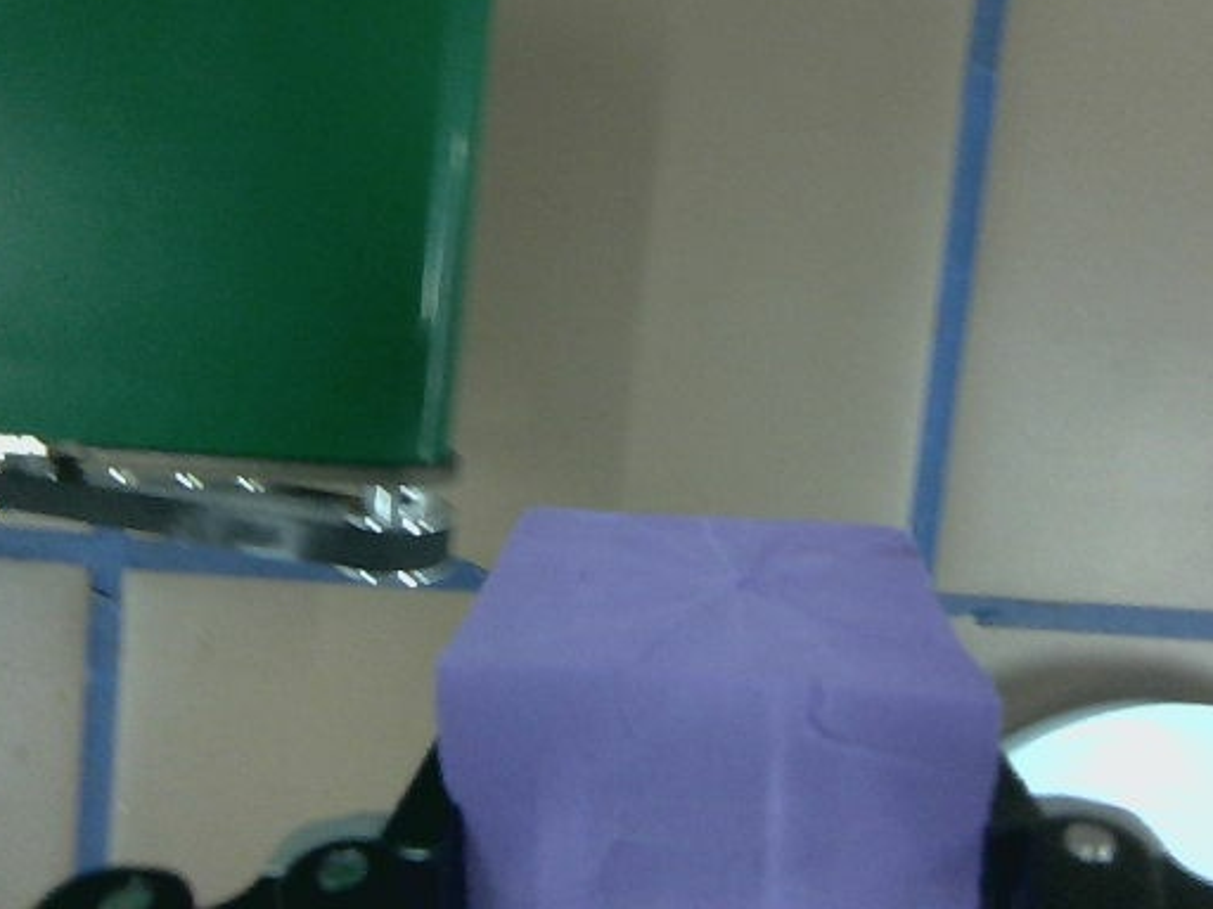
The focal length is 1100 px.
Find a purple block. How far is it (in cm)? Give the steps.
Location: (704, 713)
Edges: (439, 708), (998, 708)
Span in pixels = 998 - 439 = 559 px
Physical span ≈ 6.1 cm
Distance from the camera = focal length · physical span / span in pixels = 1100 · 6.1 / 559 = 12.0 cm
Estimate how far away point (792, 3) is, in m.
0.334
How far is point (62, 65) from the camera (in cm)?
24.3
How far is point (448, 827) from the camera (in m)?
0.118
